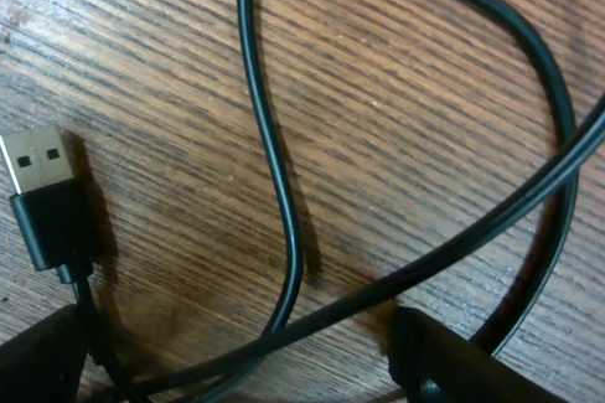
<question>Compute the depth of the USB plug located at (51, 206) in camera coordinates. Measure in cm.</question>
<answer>About 8.9 cm.</answer>
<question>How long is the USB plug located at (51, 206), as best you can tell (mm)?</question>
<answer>Around 36 mm, longest side.</answer>
